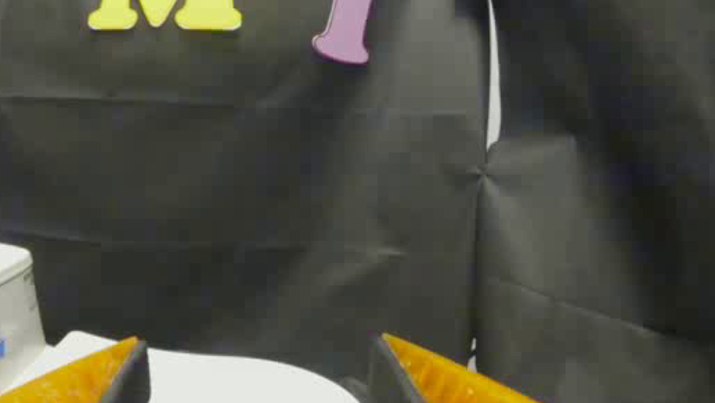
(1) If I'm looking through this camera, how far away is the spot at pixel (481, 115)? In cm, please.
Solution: ~109.8 centimeters
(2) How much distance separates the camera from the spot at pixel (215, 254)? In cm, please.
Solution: ~105.8 centimeters
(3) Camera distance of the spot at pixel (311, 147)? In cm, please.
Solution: ~108.7 centimeters
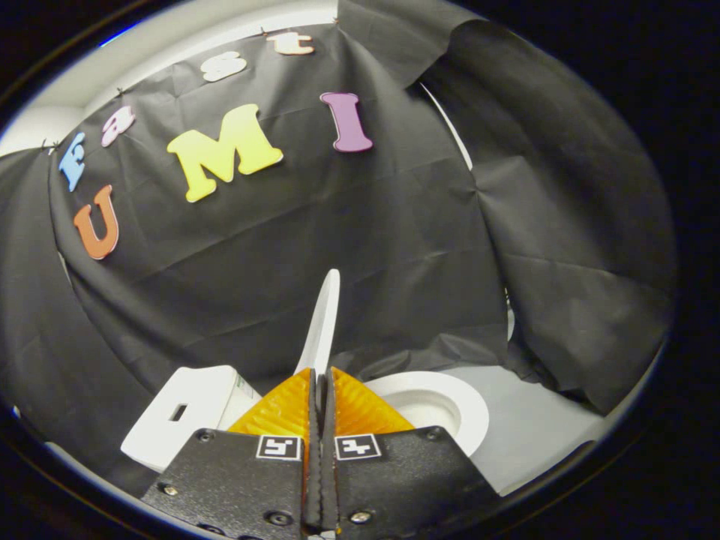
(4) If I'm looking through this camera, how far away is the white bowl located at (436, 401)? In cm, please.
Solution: ~42.5 centimeters
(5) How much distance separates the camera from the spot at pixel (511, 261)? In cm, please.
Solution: ~79.7 centimeters
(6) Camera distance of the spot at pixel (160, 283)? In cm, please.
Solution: ~76.1 centimeters
